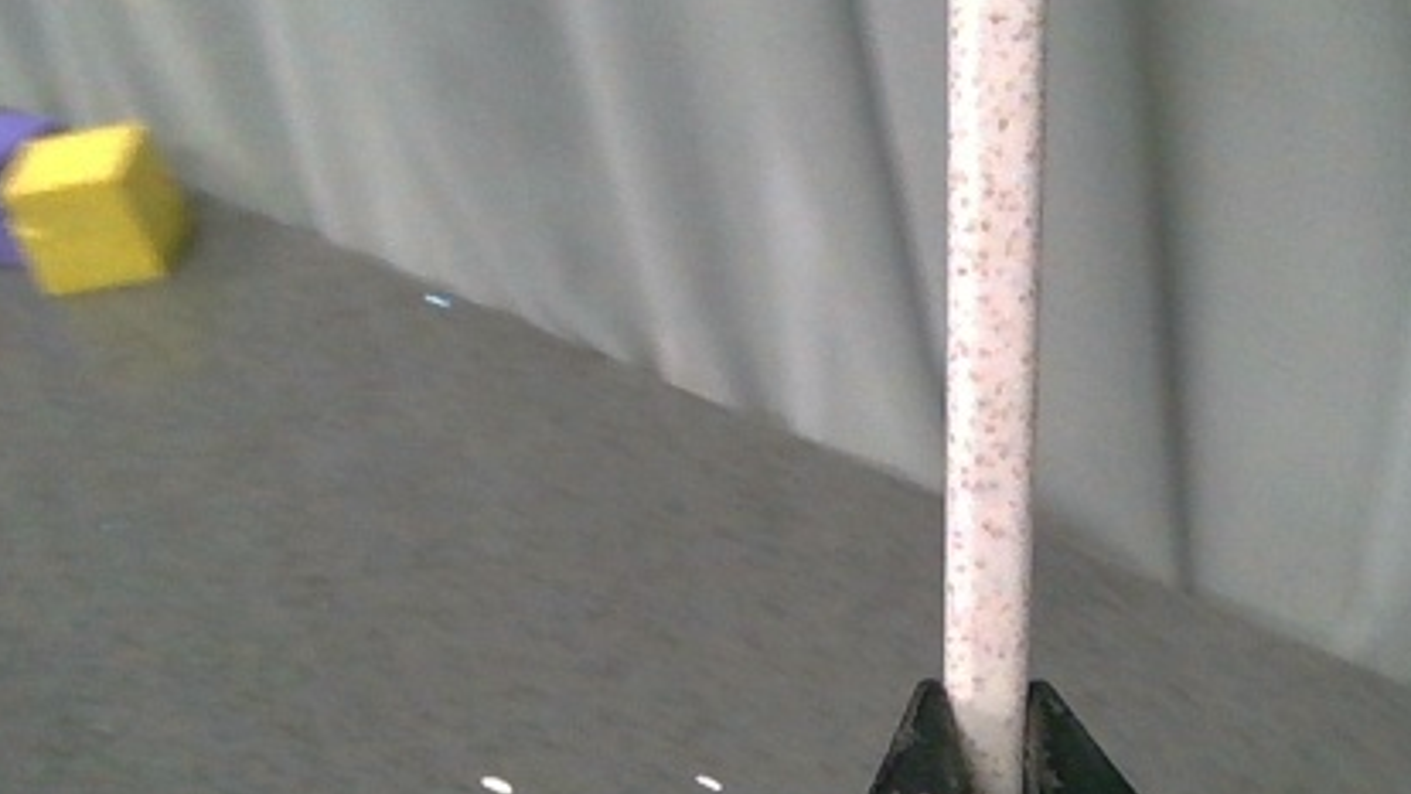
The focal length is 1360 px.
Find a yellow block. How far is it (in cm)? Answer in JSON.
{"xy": [97, 206], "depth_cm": 66.7}
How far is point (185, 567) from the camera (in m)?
0.521
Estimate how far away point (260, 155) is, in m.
0.707
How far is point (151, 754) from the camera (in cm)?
44.7
